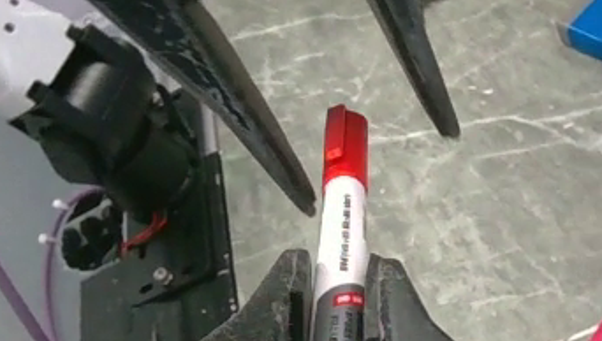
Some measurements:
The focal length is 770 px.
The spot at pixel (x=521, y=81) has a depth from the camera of 0.516 metres.
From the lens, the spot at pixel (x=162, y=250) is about 0.570 metres away.
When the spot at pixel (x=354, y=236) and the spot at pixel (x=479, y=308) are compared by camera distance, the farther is the spot at pixel (x=479, y=308).
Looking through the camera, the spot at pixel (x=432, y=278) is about 0.464 metres away.
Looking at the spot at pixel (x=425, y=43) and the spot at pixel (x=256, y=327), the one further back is the spot at pixel (x=425, y=43).
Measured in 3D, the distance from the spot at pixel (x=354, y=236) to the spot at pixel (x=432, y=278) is 0.321 metres.
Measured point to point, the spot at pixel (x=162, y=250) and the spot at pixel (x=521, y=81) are 0.284 metres apart.
